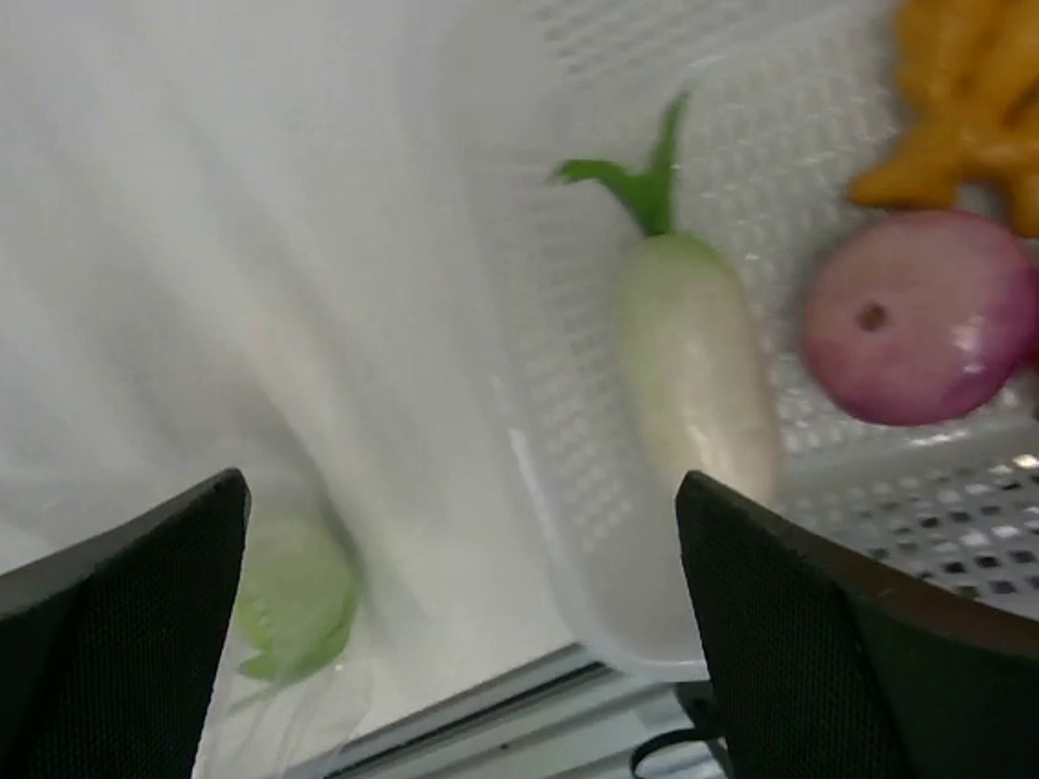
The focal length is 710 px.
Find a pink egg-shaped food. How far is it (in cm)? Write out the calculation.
Location: (922, 307)
Opposite edges: (920, 213), (920, 424)
Apparent size = 424 − 213 = 211 px
True size ≈ 7.7 cm
Distance from the camera = focal length × true size ÷ apparent size = 710 × 7.7 ÷ 211 = 25.9 cm
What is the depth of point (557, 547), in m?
0.273
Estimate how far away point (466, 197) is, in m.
0.272
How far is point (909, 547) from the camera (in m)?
0.289
